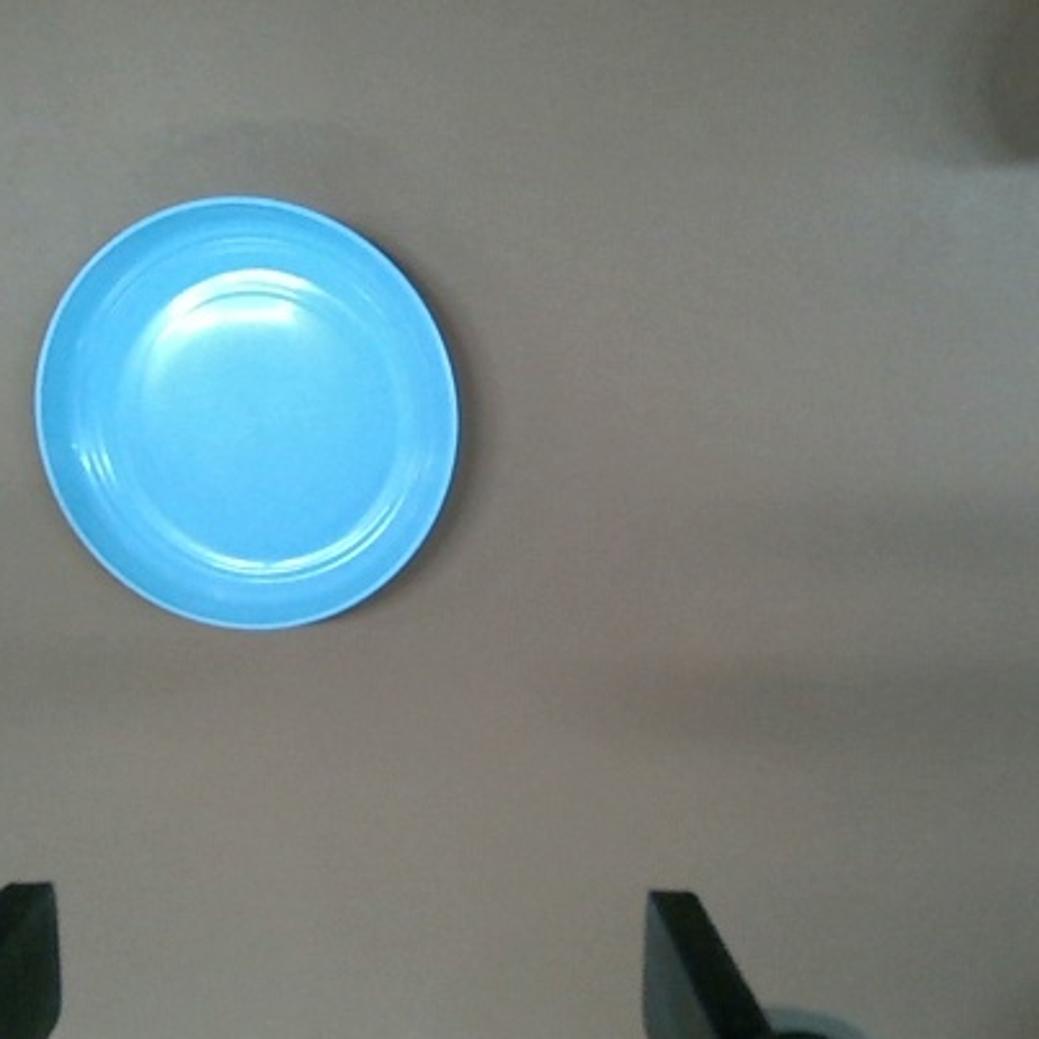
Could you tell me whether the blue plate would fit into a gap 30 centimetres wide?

Yep

